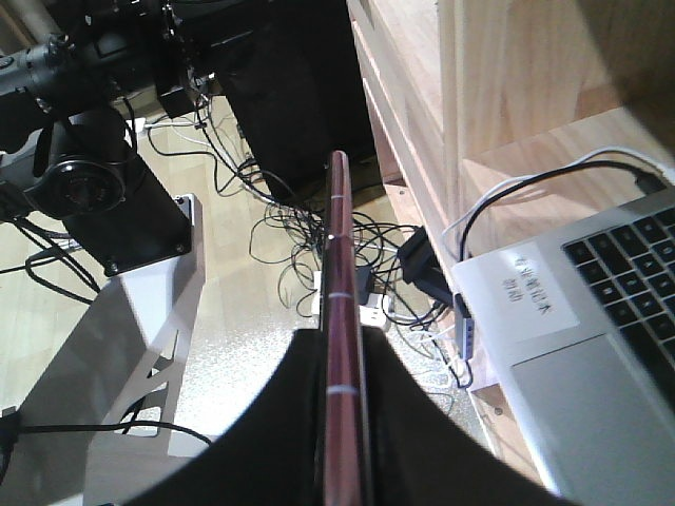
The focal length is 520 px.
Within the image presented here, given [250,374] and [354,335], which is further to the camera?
[250,374]

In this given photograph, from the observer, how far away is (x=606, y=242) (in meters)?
0.420

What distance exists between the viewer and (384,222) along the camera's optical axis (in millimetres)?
1455

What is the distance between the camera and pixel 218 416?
122.3 cm

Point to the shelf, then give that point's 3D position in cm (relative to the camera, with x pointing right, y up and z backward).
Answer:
[527, 85], at (16.7, 13.3, -46.3)

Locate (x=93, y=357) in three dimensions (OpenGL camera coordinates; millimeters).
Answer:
(-239, -118, -515)

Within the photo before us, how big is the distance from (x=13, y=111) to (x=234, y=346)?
1.031 meters

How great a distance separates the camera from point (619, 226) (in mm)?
428

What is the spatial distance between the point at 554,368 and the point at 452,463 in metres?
0.341

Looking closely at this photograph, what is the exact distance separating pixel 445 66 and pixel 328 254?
1.210 ft

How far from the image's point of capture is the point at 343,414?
0.286 ft

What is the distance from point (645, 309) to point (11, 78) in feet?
1.550

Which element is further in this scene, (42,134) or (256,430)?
(42,134)

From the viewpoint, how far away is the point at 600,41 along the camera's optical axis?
445mm

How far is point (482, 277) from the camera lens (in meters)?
0.427

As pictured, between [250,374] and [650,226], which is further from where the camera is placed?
[250,374]

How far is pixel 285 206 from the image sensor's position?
1584mm

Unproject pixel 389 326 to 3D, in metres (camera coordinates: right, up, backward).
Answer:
(0.124, -0.215, -1.258)
